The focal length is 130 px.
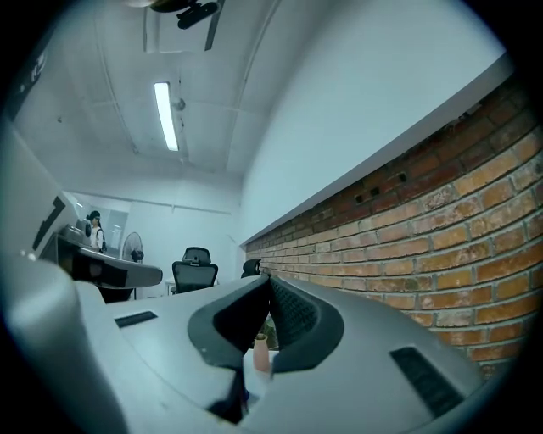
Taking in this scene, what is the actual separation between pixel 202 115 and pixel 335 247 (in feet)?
8.390

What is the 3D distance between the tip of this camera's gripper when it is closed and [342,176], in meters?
0.466

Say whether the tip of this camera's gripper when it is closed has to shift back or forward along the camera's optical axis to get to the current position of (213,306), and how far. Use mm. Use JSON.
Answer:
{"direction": "back", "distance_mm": 54}

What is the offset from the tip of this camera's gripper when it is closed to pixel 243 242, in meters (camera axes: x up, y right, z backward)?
(-0.409, -0.448, -1.954)

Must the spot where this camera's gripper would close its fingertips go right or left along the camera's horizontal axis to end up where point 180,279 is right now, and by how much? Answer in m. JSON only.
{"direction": "left", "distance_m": 1.022}

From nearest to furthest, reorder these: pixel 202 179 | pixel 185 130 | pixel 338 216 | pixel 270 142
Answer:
1. pixel 338 216
2. pixel 270 142
3. pixel 185 130
4. pixel 202 179

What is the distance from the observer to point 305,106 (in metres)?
0.698

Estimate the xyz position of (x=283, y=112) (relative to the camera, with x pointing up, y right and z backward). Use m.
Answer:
(1.015, 0.121, -1.069)

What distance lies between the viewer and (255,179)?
5.720 feet

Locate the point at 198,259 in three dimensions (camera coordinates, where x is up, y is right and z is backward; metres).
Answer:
(-0.508, -0.818, -1.293)

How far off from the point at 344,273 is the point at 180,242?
2679 mm

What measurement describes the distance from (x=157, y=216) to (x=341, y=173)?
3101mm

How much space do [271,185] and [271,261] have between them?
2.459 ft

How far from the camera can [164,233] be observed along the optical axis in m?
2.079

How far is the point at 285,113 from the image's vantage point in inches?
40.15

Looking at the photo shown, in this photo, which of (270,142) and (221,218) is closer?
(270,142)

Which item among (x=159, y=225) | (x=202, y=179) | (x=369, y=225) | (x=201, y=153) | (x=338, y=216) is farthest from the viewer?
(x=202, y=179)

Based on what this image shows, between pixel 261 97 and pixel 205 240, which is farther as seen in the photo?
pixel 205 240

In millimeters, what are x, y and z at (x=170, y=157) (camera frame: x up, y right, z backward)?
(1416, -2487, -2512)

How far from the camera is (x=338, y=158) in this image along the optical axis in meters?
0.449

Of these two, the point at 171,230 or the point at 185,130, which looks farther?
the point at 171,230

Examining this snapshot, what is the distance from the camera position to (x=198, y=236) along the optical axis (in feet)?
7.633

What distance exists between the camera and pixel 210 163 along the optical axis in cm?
275.9

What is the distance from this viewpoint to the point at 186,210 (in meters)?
2.394

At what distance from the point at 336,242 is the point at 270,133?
4.666 ft

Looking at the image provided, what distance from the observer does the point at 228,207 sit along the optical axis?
2.771 metres

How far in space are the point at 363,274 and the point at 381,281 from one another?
79mm
